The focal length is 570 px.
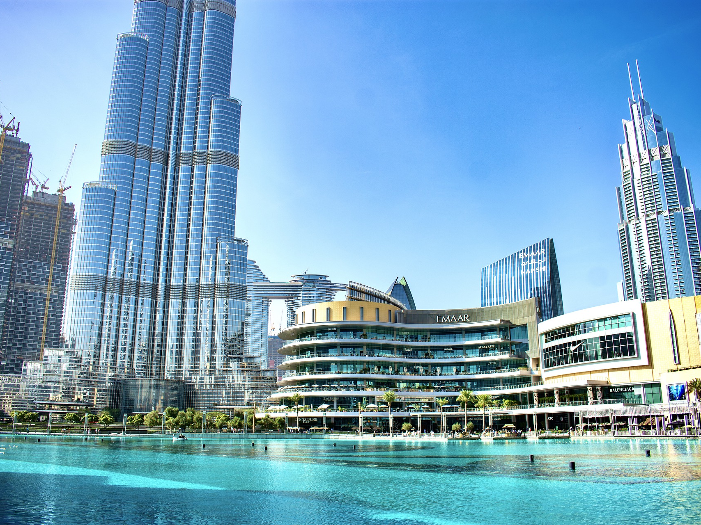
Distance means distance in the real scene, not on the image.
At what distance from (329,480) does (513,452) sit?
98.7 feet

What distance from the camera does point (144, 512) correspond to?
2677cm

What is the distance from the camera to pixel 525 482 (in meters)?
36.0

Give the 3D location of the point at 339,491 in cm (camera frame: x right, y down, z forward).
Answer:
(-67, 1366, 3379)

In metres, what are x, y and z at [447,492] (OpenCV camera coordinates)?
(5.64, 13.53, 33.47)

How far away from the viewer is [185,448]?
75365 mm

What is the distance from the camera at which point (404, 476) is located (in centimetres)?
4122

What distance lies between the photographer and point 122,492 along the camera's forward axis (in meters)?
32.9

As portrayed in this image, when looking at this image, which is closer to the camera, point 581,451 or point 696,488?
point 696,488

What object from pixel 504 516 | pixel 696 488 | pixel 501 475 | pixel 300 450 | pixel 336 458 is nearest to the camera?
pixel 504 516

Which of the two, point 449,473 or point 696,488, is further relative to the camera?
point 449,473

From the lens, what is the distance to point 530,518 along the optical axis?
25.7m

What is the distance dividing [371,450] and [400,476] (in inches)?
1250

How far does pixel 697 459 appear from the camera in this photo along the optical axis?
4606 centimetres

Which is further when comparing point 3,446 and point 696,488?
point 3,446

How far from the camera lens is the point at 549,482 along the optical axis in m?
35.5

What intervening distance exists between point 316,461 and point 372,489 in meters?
20.9

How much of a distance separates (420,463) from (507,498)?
21063 millimetres

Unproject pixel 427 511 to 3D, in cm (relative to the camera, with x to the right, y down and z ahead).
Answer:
(372, 1214, 2775)

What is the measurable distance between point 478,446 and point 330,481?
42.6 meters

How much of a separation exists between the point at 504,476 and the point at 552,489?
22.5 feet

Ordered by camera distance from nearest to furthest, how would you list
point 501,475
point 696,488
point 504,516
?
point 504,516 < point 696,488 < point 501,475

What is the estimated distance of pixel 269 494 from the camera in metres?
33.0
